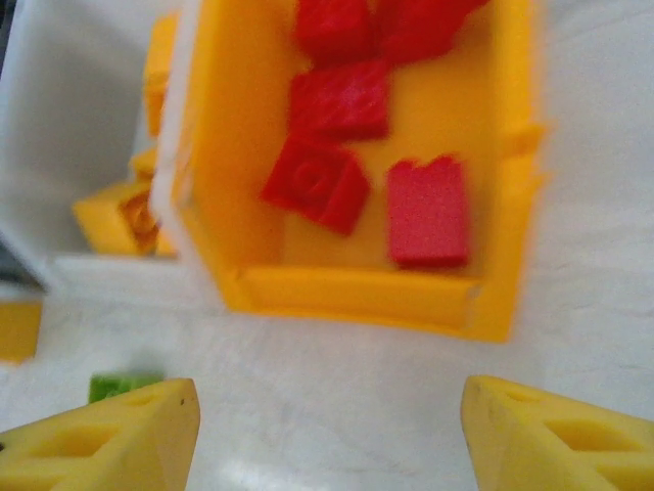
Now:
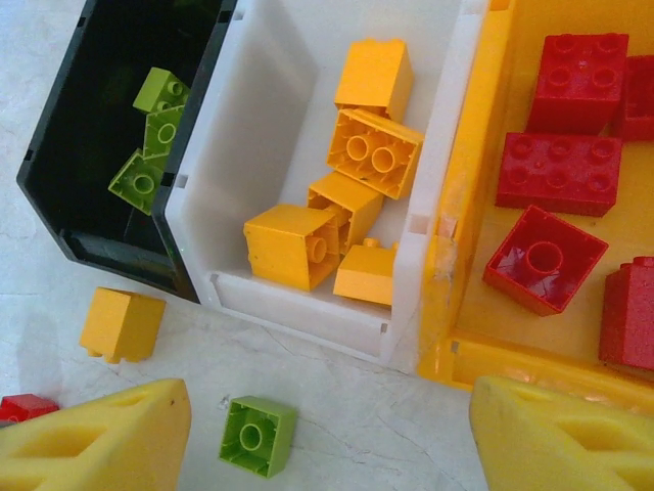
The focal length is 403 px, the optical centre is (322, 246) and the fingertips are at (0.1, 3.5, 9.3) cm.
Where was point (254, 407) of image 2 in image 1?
[111, 377]
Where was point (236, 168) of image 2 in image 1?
[53, 155]
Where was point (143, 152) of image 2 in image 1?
out of view
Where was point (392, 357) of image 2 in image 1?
[204, 298]
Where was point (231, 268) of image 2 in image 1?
[64, 251]
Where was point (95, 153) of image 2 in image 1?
out of view
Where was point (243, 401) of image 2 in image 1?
[103, 375]
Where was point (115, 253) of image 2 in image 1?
out of view
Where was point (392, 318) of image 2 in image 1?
[182, 258]
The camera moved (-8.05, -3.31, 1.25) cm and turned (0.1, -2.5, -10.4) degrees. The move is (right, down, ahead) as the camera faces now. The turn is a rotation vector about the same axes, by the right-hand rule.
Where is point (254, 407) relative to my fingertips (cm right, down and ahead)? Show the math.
In image 1: (111, 377)
Lens distortion: small
With the camera's turn undone = (111, 377) rotated by (-0.1, 2.5, 10.4) degrees = (113, 337)
Disparity in x = 113 − 254 = -141 px
Pixels from centre = 113 − 322 = -209 px
Depth = (focal length × move right − pixels from centre × move ahead) ÷ disparity = (403 × (-8.05) − (-209) × 1.25) ÷ (-141) = (-3244.15 − (-261.25)) ÷ (-141) = -2982.9 ÷ (-141) = 21.2 cm
Right of the camera = (x − centre x) × depth ÷ focal length = (254 − 322) × 21.2 ÷ 403 = -3.6 cm
Down from the camera = (y − centre y) × depth ÷ focal length = (407 − 246) × 21.2 ÷ 403 = 8.5 cm
Offset = (right, down, depth) − fingertips = (-3.6, 8.5, 21.2) − (0.1, 3.5, 9.3) = (-3.7, 5.0, 11.9) cm
Would closing now pinch that exact spot? no
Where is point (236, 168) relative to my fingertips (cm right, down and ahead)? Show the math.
In image 1: (53, 155)
Lens distortion: small
With the camera's turn undone = (53, 155) rotated by (-0.1, 2.5, 10.4) degrees = (98, 114)
Disparity in x = 98 − 236 = -138 px
Pixels from centre = 98 − 322 = -224 px
Depth = (focal length × move right − pixels from centre × move ahead) ÷ disparity = (403 × (-8.05) − (-224) × 1.25) ÷ (-138) = (-3244.15 − (-280)) ÷ (-138) = -2964.15 ÷ (-138) = 21.5 cm
Right of the camera = (x − centre x) × depth ÷ focal length = (236 − 322) × 21.5 ÷ 403 = -4.6 cm
Down from the camera = (y − centre y) × depth ÷ focal length = (168 − 246) × 21.5 ÷ 403 = -4.2 cm
Offset = (right, down, depth) − fingertips = (-4.6, -4.2, 21.5) − (0.1, 3.5, 9.3) = (-4.7, -7.7, 12.2) cm
Would closing now pinch that exact spot? no
